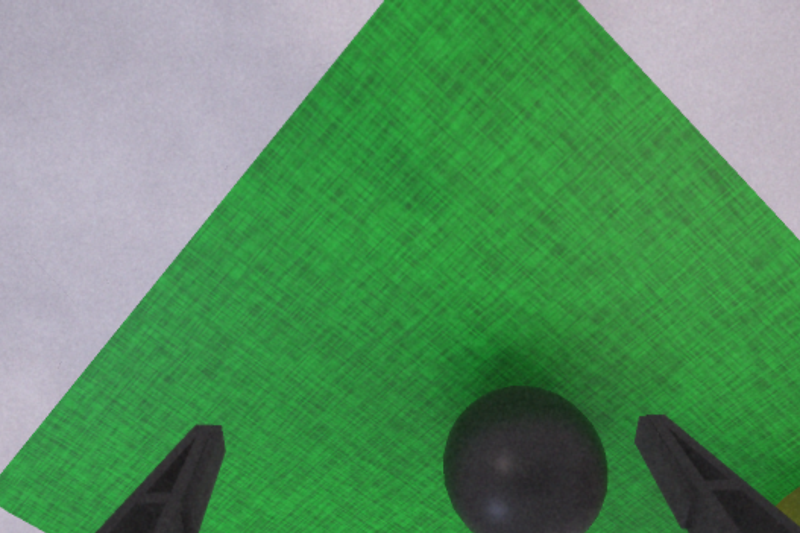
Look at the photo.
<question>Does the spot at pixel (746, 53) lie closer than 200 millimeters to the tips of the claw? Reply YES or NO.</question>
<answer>YES</answer>
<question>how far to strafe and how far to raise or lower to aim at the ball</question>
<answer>Move 39 millimeters to the right and 55 millimeters down.</answer>
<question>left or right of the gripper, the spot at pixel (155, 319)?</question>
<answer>That's left.</answer>
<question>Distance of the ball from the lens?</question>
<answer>232 millimeters or so.</answer>
